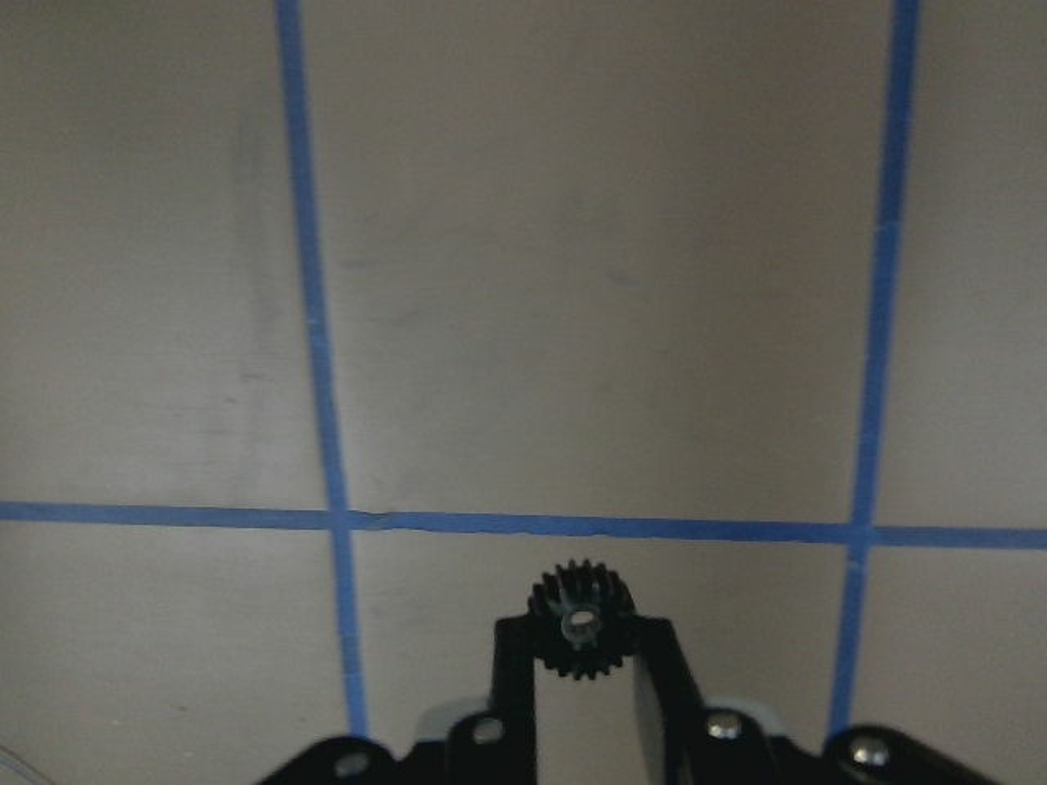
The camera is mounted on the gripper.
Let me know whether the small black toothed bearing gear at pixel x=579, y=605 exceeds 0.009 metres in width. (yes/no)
Yes.

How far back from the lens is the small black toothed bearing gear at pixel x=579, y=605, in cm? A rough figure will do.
17

